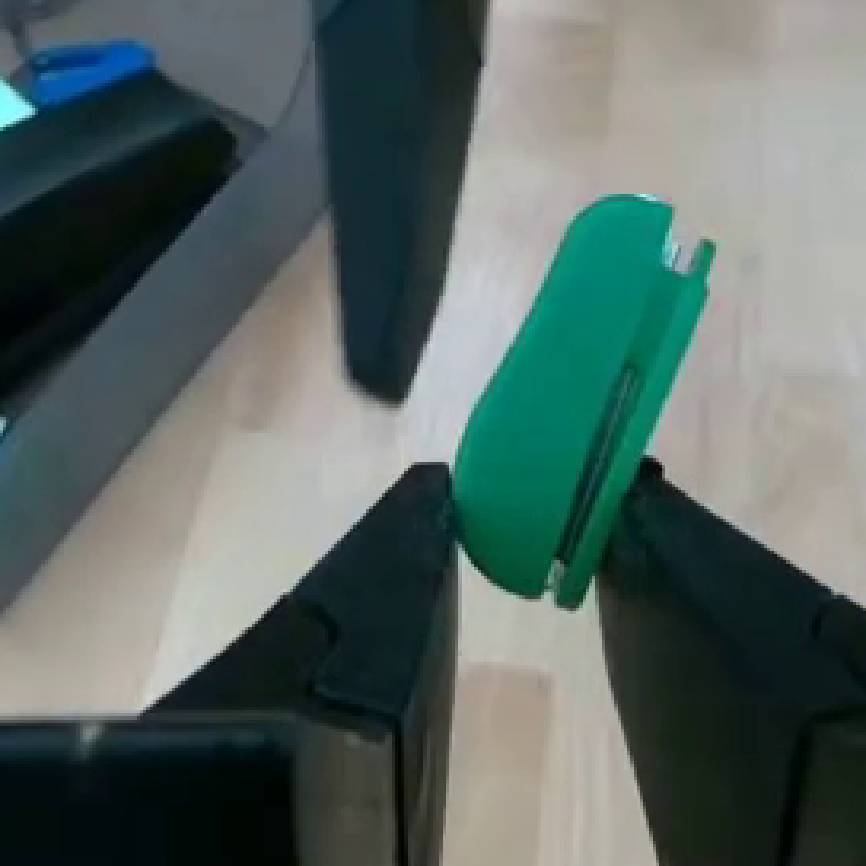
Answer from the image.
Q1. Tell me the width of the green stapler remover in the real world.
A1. 1.5 centimeters.

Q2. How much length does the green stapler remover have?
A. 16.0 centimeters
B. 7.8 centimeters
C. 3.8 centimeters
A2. C. 3.8 centimeters

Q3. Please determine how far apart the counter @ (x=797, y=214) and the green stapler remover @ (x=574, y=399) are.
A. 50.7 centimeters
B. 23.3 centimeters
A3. B. 23.3 centimeters

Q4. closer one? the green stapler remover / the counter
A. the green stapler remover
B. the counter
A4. A. the green stapler remover

